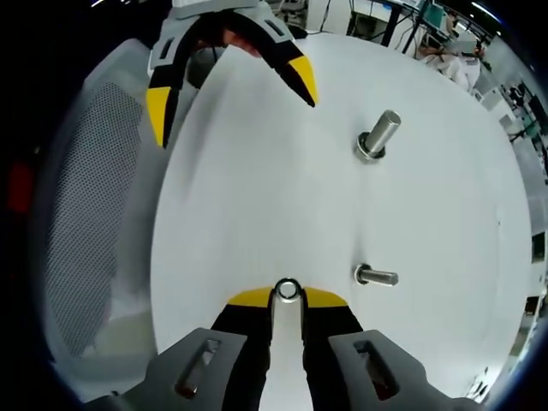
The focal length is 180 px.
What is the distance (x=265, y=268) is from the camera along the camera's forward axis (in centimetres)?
15.4

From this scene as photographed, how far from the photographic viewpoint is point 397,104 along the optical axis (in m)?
0.206

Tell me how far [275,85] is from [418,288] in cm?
31.2

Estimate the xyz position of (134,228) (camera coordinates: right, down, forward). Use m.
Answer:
(-0.175, 0.022, 0.164)

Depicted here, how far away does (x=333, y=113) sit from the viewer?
0.196 meters

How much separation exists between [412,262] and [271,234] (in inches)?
5.96

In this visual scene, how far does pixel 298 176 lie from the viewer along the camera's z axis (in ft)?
0.574

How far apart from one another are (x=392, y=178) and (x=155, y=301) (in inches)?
11.64

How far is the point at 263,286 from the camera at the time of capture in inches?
5.91

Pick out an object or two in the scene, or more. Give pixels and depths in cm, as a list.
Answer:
- washer [288, 290]: 12.4 cm

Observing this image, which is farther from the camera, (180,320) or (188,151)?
(188,151)

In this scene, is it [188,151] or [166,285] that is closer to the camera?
[166,285]

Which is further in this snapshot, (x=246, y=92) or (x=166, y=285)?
(x=246, y=92)

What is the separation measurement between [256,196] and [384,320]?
7.17 inches

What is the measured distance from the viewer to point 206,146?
7.38 inches

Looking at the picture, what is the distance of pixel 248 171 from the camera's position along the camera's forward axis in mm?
177

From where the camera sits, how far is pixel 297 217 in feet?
0.541

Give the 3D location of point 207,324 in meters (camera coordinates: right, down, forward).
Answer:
(-0.071, 0.111, 0.140)
